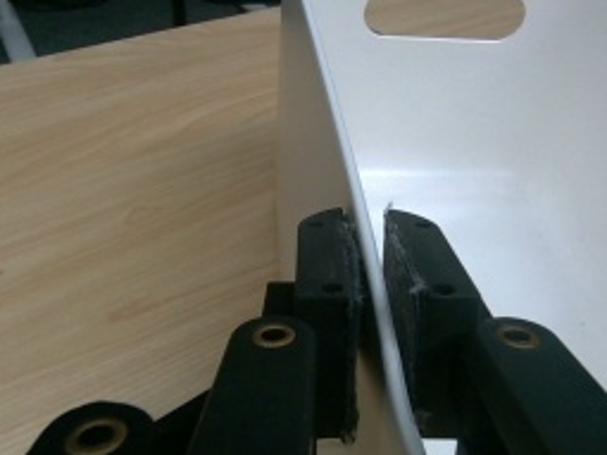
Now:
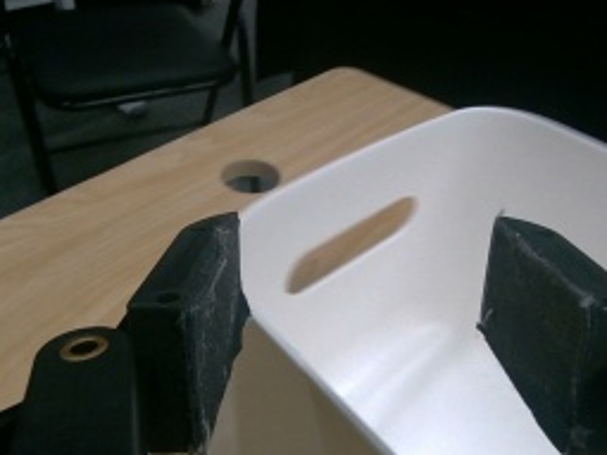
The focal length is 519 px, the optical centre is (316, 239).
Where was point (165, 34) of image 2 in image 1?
out of view
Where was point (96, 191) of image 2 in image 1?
[217, 30]
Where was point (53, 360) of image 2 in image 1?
on the gripper
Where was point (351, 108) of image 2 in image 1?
[476, 2]
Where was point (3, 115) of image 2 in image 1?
[158, 18]
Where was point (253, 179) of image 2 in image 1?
hidden
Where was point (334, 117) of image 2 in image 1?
[456, 7]
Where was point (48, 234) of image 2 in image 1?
[170, 53]
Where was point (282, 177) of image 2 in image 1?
hidden
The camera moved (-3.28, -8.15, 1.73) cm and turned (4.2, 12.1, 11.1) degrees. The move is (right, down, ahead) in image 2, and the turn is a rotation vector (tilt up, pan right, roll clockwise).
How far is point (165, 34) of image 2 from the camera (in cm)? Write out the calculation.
Same point in image 1: out of view, so can't triangulate
Depth by eye: about 104.5 cm
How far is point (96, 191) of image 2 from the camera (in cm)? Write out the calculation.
Same point in image 1: (217, 30)
Lens distortion: small
Without the rotation = (217, 30) rotated by (-4.2, -12.1, -11.1) degrees = (64, 94)
Parallax in y = 94 - 191 = -97 px
Pixels from centre = 94 - 239 = -145 px
Depth = (focal length * move down - pixels from centre * move ahead) / parallax = (519 * (-8.15) - (-145) * 1.73) / (-97) = (-4229.85 - (-250.85)) / (-97) = -3979 / (-97) = 41.0 cm
